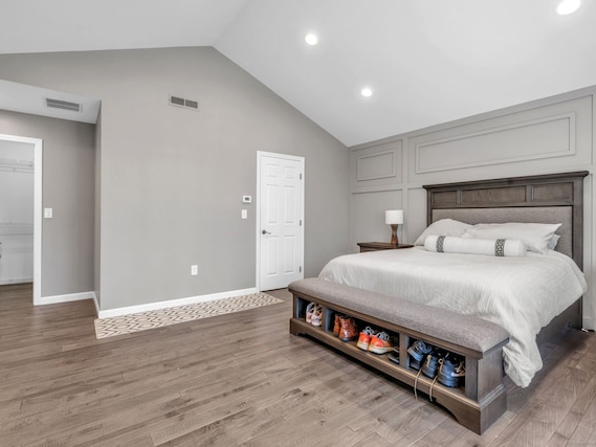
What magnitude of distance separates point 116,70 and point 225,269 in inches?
101

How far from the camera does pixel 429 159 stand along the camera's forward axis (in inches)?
166

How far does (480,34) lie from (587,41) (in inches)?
31.8

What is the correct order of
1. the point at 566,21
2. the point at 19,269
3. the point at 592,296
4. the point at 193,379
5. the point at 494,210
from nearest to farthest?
the point at 193,379
the point at 566,21
the point at 592,296
the point at 494,210
the point at 19,269

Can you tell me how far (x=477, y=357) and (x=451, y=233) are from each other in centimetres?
226

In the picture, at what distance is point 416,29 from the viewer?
9.63 ft

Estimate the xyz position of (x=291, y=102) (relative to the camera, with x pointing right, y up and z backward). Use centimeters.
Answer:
(-10, 180, -458)

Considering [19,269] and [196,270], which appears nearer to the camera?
[196,270]

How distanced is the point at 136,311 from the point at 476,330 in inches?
127

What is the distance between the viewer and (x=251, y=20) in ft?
11.1

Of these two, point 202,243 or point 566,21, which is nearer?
point 566,21

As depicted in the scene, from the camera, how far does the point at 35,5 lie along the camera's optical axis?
218cm

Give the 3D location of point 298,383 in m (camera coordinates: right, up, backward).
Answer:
(0.00, -1.02, -1.96)

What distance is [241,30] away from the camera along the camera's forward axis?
3539 mm

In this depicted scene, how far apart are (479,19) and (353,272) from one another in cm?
239

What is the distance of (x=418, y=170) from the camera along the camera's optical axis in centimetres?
434

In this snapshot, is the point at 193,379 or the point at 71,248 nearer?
the point at 193,379

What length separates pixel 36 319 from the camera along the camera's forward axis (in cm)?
308

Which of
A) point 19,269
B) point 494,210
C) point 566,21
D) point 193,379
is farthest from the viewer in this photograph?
point 19,269

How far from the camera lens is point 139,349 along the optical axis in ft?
7.99

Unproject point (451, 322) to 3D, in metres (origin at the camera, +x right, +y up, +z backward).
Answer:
(0.83, -0.54, -1.70)

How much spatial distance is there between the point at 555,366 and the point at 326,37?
3546 mm

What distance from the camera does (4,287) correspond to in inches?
175
